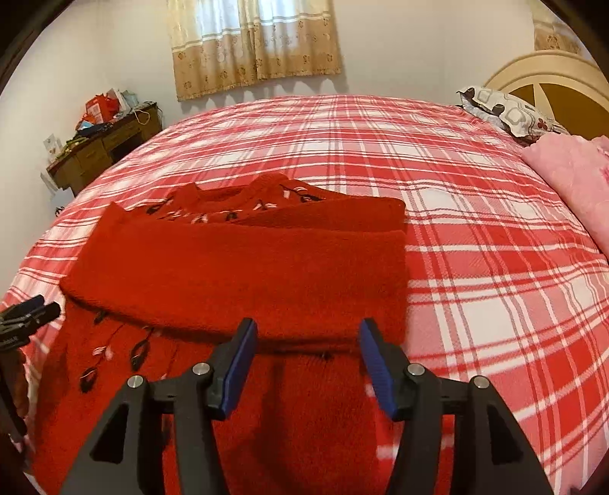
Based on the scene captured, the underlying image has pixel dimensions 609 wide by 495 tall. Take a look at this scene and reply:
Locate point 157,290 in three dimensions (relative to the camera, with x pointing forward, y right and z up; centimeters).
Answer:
(16.6, -12.4, -3.4)

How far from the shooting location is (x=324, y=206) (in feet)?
0.672

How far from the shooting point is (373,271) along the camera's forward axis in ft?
0.488

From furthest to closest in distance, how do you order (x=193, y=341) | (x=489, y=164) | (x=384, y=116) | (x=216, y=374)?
1. (x=384, y=116)
2. (x=489, y=164)
3. (x=193, y=341)
4. (x=216, y=374)

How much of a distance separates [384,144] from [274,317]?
37.9 cm

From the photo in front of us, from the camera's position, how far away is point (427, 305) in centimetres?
15.5

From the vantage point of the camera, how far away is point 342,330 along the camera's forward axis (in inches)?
4.96

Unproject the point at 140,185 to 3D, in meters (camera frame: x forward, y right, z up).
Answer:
(0.402, -0.352, 0.139)

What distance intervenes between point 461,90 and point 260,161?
45.12 inches

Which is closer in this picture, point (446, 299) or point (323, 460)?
point (323, 460)

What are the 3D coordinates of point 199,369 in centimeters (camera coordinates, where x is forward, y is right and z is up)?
(6.9, -3.7, -4.2)

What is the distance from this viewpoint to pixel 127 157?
676 mm

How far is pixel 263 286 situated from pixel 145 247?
0.518 feet

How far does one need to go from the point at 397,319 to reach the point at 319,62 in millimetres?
2013

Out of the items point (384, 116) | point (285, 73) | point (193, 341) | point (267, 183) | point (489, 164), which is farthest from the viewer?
point (285, 73)

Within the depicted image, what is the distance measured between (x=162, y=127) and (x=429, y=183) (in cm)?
264.5

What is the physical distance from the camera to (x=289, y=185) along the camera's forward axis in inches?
10.59

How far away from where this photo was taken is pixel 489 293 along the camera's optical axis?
0.149m

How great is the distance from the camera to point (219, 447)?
8.9 centimetres

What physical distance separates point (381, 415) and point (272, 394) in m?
0.063

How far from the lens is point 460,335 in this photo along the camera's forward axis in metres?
0.130

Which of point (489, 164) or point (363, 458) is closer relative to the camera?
point (363, 458)

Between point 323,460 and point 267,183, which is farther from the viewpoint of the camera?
point 267,183
